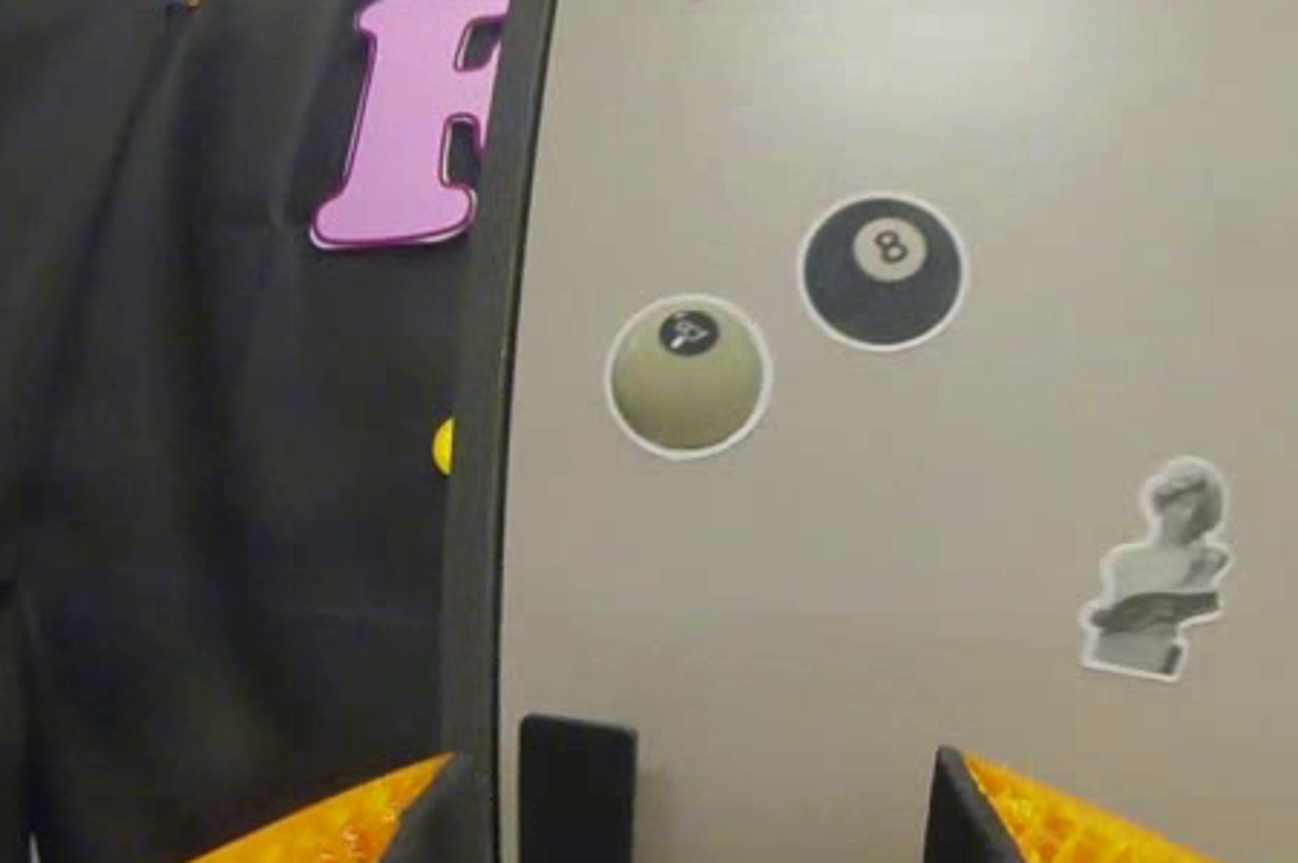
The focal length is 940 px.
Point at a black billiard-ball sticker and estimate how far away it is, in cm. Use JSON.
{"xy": [882, 263], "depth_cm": 25.4}
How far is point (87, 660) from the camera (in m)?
0.686
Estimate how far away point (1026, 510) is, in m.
0.236
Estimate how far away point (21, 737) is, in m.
0.637
